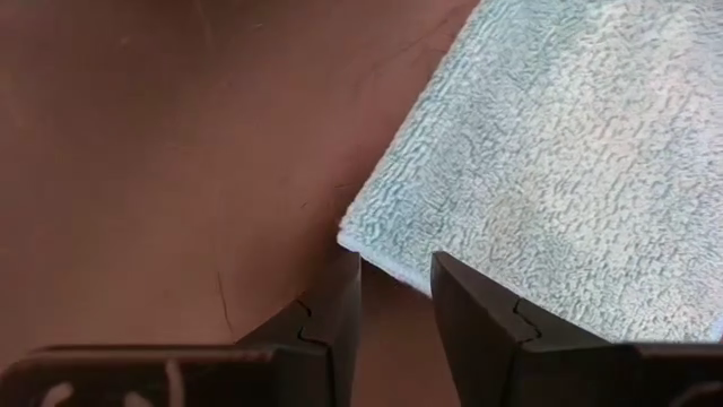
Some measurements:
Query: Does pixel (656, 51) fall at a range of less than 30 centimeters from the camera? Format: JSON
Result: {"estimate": true}
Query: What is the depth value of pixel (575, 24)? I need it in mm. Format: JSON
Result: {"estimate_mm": 146}
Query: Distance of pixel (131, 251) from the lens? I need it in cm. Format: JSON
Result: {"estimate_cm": 14.5}
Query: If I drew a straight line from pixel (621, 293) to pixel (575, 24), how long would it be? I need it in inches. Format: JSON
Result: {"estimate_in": 4.4}
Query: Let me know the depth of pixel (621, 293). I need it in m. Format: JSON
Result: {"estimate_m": 0.148}
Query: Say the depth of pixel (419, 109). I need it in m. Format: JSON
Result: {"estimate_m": 0.144}
